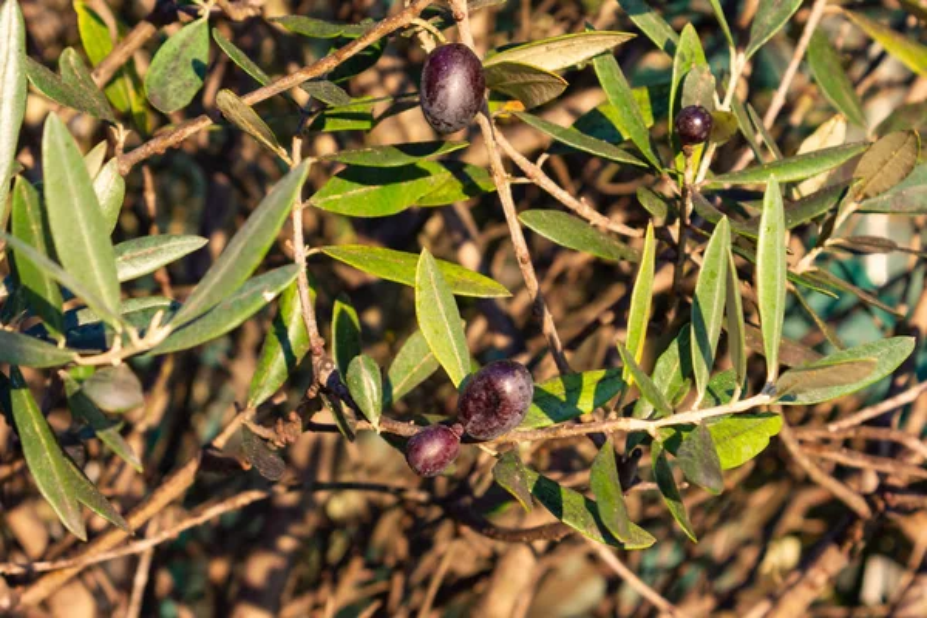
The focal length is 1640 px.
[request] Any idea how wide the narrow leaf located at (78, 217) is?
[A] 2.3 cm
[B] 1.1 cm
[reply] B
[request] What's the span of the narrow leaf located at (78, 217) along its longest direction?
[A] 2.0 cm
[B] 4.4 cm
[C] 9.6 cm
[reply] B
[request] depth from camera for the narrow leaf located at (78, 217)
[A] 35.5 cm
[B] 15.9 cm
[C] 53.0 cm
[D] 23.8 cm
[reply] A
